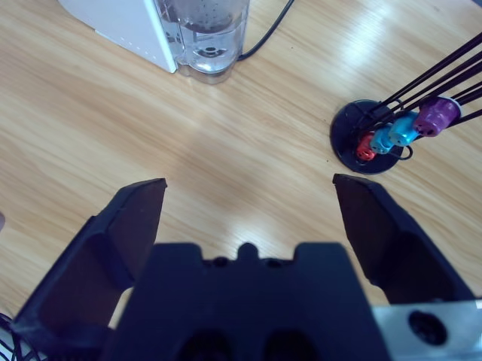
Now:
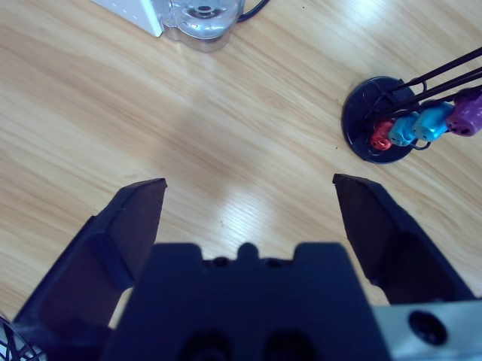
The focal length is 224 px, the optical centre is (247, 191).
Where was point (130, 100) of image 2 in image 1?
[148, 123]
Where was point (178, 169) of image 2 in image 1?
[186, 180]
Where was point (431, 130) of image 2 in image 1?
[404, 135]
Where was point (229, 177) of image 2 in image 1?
[231, 187]
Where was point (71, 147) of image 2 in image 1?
[94, 162]
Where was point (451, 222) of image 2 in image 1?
[446, 230]
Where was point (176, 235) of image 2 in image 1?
[182, 240]
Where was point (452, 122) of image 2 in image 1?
[418, 125]
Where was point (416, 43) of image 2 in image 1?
[392, 72]
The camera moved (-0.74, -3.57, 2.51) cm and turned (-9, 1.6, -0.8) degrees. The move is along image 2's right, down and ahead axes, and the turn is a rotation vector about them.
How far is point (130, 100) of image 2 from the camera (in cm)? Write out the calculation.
Match in image 1: (148, 123)
Lens distortion: small
Without the rotation = (148, 123) rotated by (9, -1.6, 0.8) degrees = (135, 79)
Shift in y = 79 - 100 = -21 px
Pixels from centre = 79 - 191 = -112 px
Depth = (focal length × move down - pixels from centre × move ahead) / shift = (224 × (-3.57) - (-112) × 2.51) / (-21) = (-799.68 - (-281.12)) / (-21) = -518.56 / (-21) = 24.7 cm
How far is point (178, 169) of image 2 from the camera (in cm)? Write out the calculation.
Match in image 1: (186, 180)
Lens distortion: small
Without the rotation = (186, 180) rotated by (9, -1.6, 0.8) degrees = (178, 143)
Shift in y = 143 - 169 = -26 px
Pixels from centre = 143 - 191 = -48 px
Depth = (focal length × move down - pixels from centre × move ahead) / shift = (224 × (-3.57) - (-48) × 2.51) / (-26) = (-799.68 - (-120.48)) / (-26) = -679.2 / (-26) = 26.1 cm
